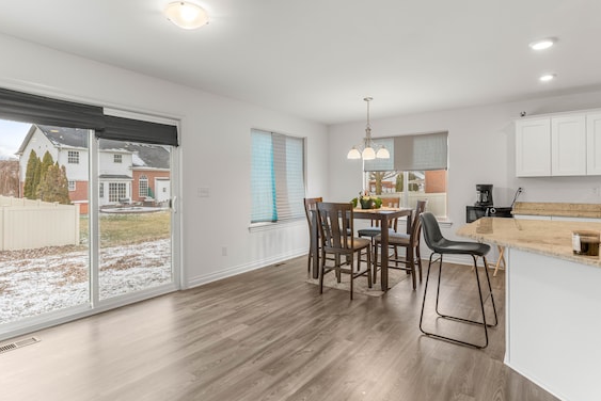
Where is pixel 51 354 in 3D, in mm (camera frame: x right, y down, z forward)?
(-1851, 1145, 2457)

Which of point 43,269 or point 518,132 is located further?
point 518,132

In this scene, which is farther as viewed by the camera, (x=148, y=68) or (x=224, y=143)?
(x=224, y=143)

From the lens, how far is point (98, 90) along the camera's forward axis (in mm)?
3210

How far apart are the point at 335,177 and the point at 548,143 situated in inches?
136

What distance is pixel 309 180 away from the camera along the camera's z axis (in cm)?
622

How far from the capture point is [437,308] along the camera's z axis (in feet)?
10.7

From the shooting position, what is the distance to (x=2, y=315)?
276cm

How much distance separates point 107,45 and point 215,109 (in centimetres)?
166

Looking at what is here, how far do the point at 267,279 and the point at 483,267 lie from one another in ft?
10.7

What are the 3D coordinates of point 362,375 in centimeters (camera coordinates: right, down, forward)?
(40, 114, 218)

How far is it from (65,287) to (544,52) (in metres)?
5.05

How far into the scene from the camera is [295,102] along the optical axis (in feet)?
16.1

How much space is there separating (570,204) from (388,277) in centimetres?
278

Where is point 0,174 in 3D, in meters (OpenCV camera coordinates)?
(-2.52, -0.22, 2.73)

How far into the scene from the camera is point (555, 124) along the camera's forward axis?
438 cm

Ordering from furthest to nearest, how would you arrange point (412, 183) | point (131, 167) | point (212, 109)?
point (412, 183) → point (212, 109) → point (131, 167)

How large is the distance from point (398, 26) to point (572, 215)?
3.55 m

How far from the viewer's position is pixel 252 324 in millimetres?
2971

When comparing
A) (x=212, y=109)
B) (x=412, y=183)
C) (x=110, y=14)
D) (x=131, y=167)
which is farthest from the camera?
(x=412, y=183)

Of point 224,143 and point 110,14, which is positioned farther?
point 224,143

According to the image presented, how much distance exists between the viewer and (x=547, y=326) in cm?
200

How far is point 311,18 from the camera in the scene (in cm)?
244
